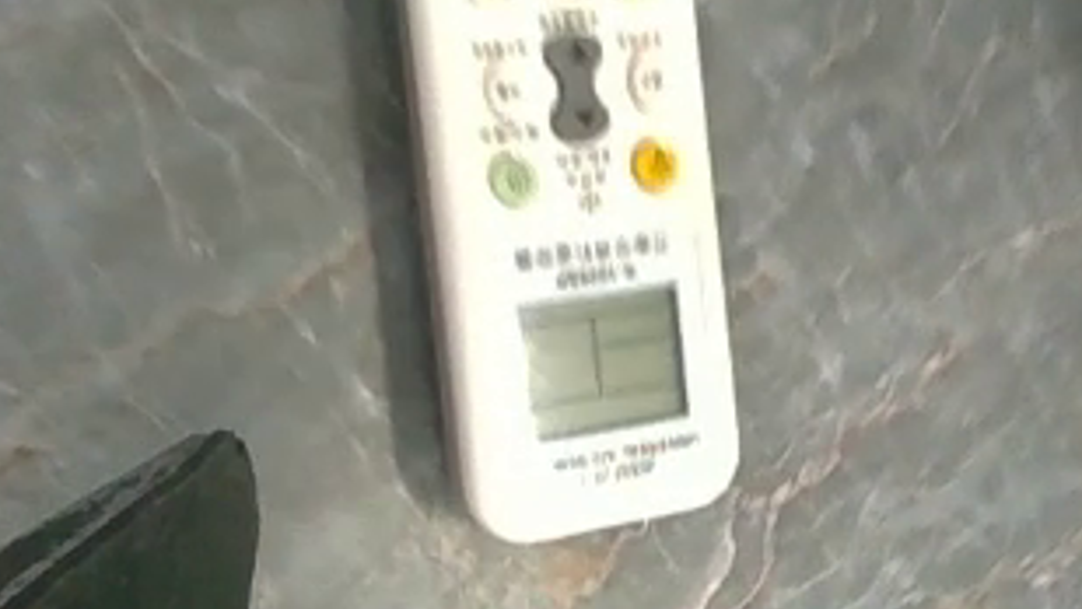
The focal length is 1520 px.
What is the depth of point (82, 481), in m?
0.23
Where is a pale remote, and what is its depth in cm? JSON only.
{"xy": [576, 274], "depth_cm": 24.8}
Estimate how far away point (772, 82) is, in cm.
29.0
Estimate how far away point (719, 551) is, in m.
0.29
